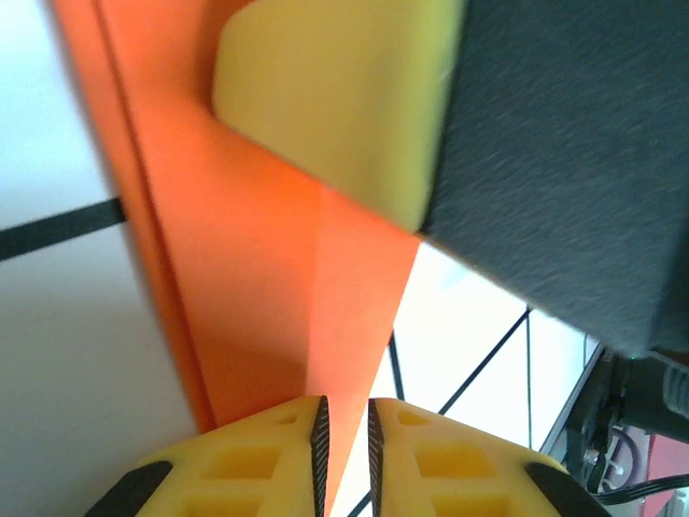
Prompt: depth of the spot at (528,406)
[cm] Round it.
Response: 22 centimetres

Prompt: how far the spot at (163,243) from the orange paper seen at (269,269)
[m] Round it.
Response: 0.02 metres

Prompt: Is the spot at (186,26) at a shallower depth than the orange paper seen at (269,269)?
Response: Yes

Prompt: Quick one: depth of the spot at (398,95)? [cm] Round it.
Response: 5 centimetres

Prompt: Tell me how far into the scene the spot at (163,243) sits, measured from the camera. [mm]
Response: 71 millimetres

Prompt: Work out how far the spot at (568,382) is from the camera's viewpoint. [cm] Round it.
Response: 28 centimetres

